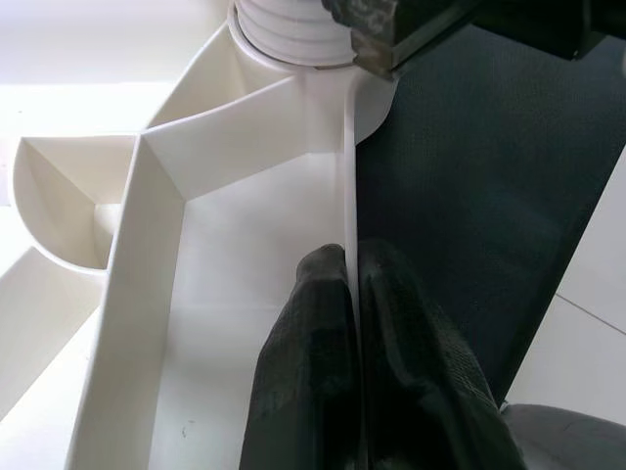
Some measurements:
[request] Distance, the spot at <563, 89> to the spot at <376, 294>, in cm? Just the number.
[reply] 16.5
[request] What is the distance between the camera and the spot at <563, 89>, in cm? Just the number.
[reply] 17.6
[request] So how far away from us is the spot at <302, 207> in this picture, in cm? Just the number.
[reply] 14.6
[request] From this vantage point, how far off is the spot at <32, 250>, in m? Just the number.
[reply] 0.121
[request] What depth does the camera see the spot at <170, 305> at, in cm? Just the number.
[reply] 13.3
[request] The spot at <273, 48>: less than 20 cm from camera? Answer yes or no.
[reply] Yes.
